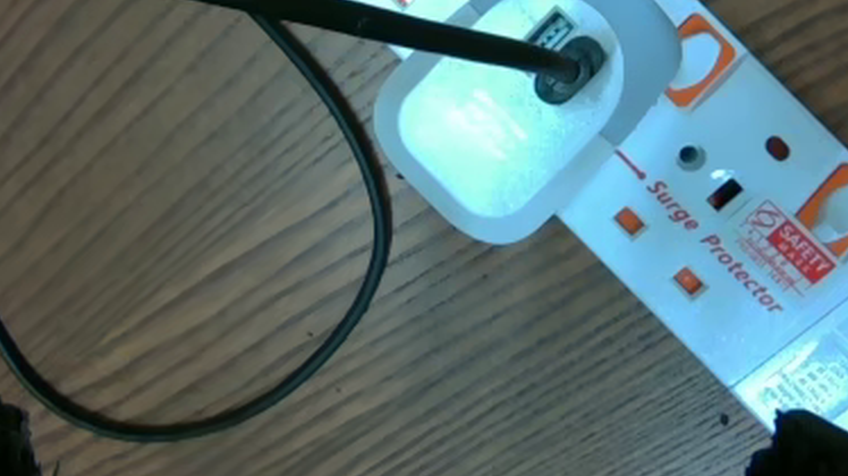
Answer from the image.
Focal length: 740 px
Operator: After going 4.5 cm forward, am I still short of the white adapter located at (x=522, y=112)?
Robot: Yes
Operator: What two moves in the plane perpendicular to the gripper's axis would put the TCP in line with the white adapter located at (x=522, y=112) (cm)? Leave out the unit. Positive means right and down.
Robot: (+2.4, -1.6)
